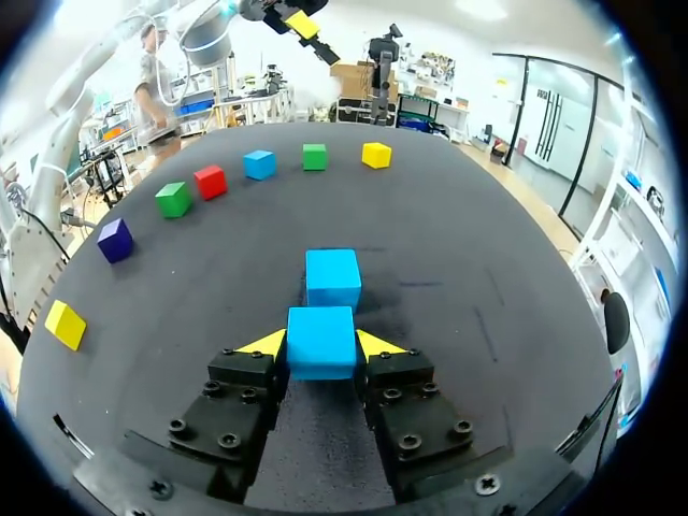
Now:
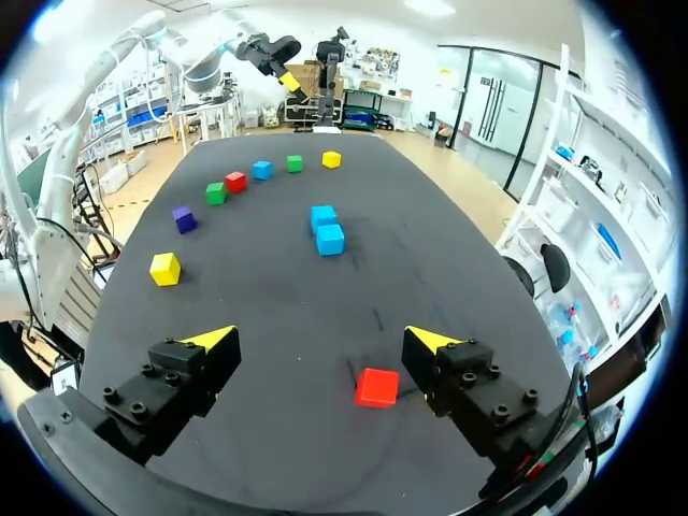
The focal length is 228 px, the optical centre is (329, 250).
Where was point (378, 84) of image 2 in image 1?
[434, 91]
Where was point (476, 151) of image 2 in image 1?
[532, 171]
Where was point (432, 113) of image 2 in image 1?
[488, 126]
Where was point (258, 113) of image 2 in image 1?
[309, 113]
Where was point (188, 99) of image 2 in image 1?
[235, 93]
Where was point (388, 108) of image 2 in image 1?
[444, 117]
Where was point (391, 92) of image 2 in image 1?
[447, 101]
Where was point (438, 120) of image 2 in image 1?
[493, 135]
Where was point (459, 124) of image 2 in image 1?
[516, 140]
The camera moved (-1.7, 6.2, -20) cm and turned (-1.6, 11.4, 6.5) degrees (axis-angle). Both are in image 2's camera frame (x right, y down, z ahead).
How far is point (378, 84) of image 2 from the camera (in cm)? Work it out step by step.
In image 1: (434, 91)
Lens distortion: too large to triangulate
Depth by eye ~ 347.3 cm
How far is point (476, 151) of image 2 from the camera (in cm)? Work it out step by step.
In image 1: (532, 171)
Lens distortion: too large to triangulate
Depth by eye ~ 315.3 cm
